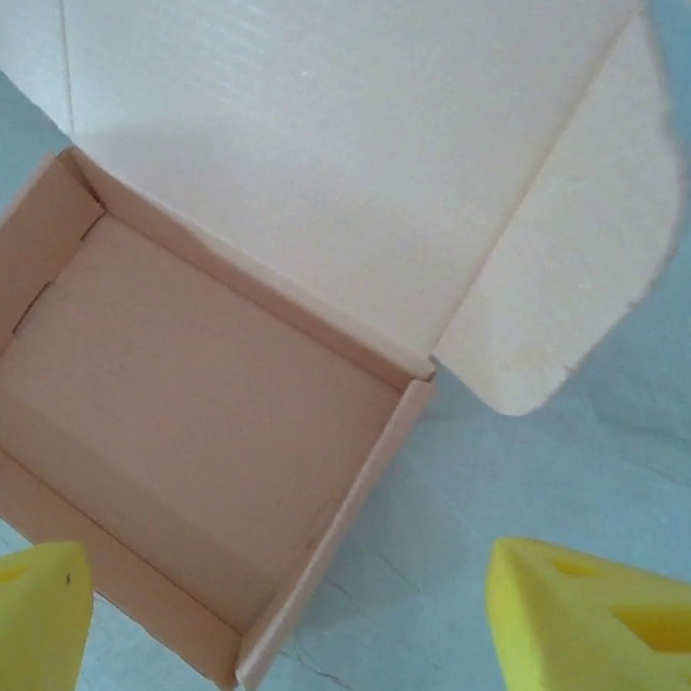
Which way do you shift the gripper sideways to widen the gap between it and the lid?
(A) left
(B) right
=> A
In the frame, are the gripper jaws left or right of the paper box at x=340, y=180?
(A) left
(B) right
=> A
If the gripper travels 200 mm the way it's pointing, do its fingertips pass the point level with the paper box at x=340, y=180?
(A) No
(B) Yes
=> B
